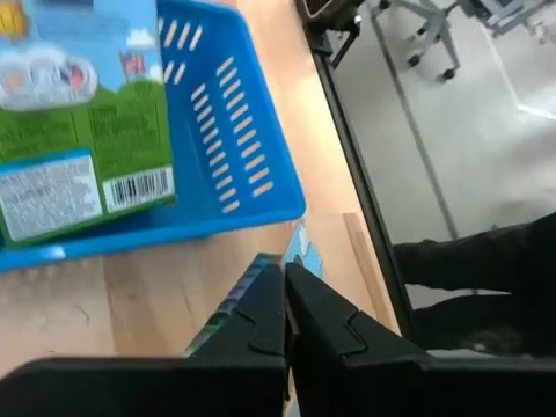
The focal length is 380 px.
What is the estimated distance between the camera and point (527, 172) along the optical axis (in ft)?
8.483

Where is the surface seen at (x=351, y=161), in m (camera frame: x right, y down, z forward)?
(0.055, -0.035, 0.288)

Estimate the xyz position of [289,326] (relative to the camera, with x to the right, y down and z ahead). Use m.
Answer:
(0.002, 0.026, 0.084)

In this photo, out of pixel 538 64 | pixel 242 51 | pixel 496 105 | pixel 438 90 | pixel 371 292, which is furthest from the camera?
pixel 538 64

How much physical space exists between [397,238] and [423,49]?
4.491 feet

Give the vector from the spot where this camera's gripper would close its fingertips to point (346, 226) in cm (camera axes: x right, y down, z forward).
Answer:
(4.5, -0.8, 15.1)

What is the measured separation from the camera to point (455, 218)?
1.868 metres

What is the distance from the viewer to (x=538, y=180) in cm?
263.7

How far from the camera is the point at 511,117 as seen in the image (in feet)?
9.005

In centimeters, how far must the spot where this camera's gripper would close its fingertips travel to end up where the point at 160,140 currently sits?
8.3

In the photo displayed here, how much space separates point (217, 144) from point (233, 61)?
0.138ft

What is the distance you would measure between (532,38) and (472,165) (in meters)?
2.374

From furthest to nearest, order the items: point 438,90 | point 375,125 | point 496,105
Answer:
point 496,105
point 438,90
point 375,125

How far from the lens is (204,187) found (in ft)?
0.664

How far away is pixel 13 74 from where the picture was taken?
108 mm

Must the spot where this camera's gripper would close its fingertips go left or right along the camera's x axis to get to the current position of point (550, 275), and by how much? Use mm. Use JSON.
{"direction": "right", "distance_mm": 559}

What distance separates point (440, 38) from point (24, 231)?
9.139 feet

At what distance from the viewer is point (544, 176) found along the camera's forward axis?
271.4cm

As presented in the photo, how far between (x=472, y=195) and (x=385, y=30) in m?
1.016

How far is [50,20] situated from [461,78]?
9.089ft

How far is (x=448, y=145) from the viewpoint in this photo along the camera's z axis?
6.820 ft

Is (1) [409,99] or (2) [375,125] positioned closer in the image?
(2) [375,125]

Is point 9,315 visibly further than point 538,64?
No

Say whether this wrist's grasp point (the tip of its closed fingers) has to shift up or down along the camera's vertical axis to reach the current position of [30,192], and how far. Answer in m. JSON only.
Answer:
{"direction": "up", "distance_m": 0.026}

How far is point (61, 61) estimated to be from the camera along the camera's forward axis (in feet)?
0.384

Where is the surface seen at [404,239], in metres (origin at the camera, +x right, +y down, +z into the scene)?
(0.519, 0.127, 1.586)

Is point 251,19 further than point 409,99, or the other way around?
point 409,99
